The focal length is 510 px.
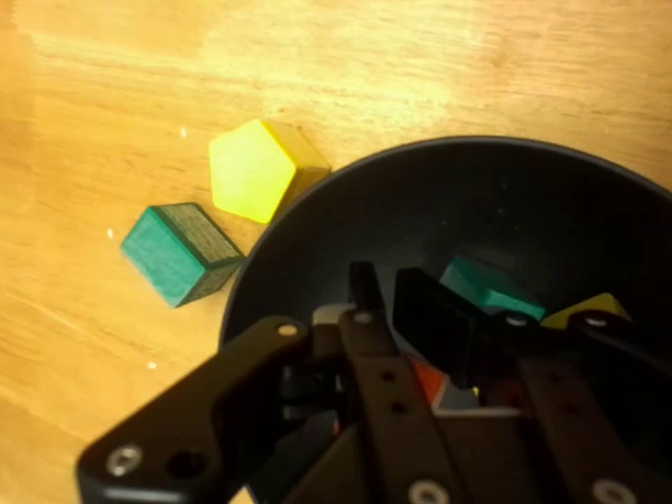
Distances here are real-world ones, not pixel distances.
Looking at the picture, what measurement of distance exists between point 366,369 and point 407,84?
0.491 feet

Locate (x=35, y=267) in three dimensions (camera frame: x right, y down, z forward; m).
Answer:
(-0.182, 0.009, 0.300)

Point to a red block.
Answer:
(428,380)

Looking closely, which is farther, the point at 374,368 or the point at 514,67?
the point at 514,67

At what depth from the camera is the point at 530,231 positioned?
7.59 inches

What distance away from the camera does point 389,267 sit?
8.11 inches

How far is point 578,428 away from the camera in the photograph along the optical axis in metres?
0.084

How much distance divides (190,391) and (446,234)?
13.0 centimetres

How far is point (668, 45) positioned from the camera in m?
0.185

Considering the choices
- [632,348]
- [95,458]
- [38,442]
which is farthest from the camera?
[38,442]

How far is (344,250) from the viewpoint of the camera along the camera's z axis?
19.7 cm

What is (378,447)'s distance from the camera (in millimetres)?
76

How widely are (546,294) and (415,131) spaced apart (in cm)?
8.2

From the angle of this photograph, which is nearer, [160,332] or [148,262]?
[148,262]

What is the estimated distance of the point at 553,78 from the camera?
197 millimetres

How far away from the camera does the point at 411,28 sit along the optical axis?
0.692 ft

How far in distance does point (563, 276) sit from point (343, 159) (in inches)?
3.95

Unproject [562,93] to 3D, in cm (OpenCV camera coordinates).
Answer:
(8.4, -5.9, 19.7)

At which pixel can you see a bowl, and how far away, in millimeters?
(484, 188), 178 millimeters
